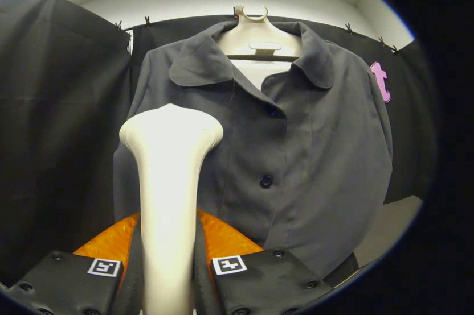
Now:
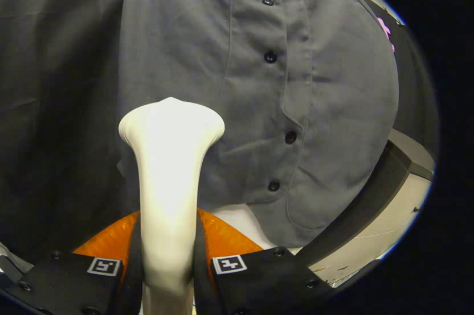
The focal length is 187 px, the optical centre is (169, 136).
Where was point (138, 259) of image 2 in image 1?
on the gripper
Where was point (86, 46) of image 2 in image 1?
[82, 141]
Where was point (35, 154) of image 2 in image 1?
[35, 242]
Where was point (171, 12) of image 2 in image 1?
hidden
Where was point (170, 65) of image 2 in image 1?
hidden
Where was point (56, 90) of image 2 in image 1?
[53, 188]
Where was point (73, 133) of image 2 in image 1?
[70, 226]
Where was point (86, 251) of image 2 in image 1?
on the gripper
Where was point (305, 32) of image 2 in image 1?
[296, 210]
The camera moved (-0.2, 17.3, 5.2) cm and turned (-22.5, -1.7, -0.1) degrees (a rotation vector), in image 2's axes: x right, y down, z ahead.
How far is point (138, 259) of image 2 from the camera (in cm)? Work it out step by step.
Same point in image 1: it moves with the camera, so can't triangulate
Estimated depth ≈ 7.3 cm
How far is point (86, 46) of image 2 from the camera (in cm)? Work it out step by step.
Same point in image 1: (82, 141)
Lens distortion: too large to triangulate
Estimated depth ≈ 63.3 cm
